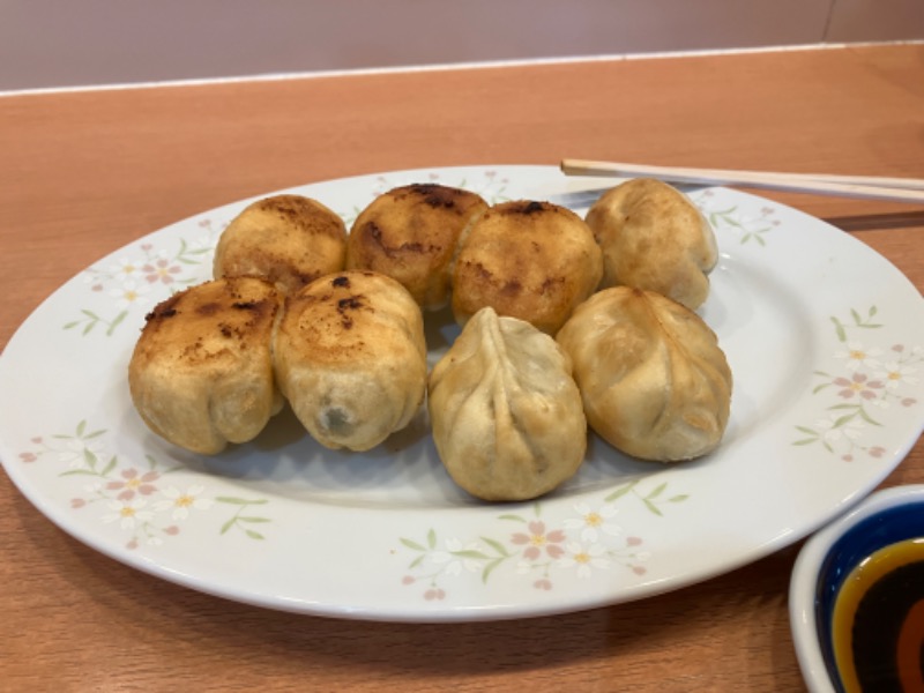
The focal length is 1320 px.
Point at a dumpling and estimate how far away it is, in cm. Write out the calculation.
Pixel: (506, 411)
Endpoints: (485, 307), (524, 499)
Apparent size = sqrt((524 - 485)^2 + (499 - 307)^2) = 196 px
True size ≈ 5.0 cm
Distance from the camera = focal length * true size / apparent size = 1320 * 5.0 / 196 = 33.7 cm
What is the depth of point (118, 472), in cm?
34.6
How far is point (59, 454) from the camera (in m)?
0.350
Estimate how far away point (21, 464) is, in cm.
34.2
